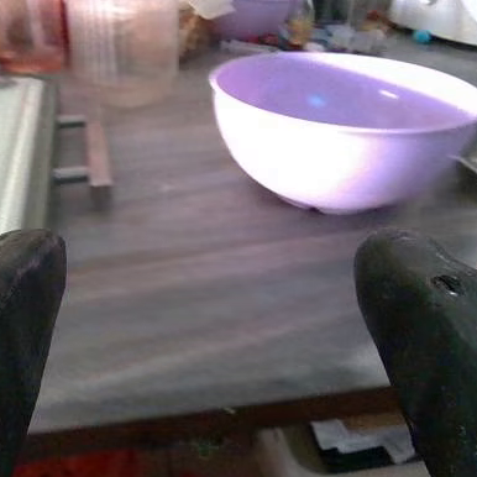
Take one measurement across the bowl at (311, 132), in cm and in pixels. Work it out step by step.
Physical size ≈ 12.0 cm
Edges: (220, 130), (471, 137)
Apparent size = √((471 − 220)² + (137 − 130)²) = 251 px
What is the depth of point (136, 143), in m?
0.352
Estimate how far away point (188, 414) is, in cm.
17.5
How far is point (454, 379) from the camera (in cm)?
6.6
